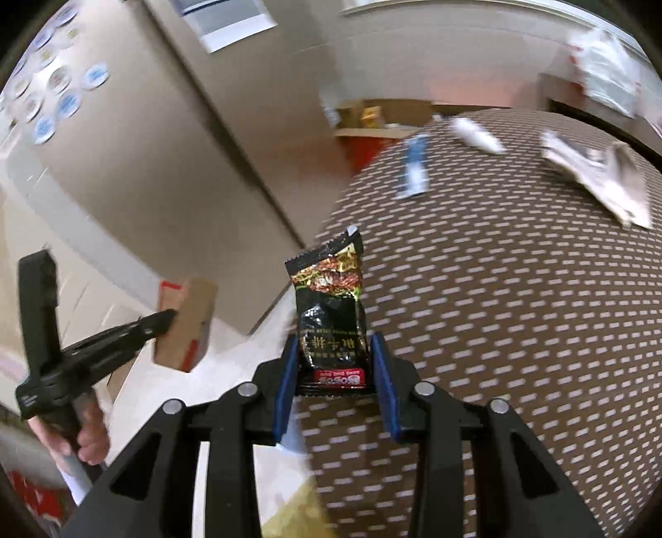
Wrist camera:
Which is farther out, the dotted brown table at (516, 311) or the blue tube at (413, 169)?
blue tube
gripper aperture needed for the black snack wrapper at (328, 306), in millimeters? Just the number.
32
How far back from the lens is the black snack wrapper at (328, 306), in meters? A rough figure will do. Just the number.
0.12
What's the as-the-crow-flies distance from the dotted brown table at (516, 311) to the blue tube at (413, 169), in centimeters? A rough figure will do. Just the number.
15
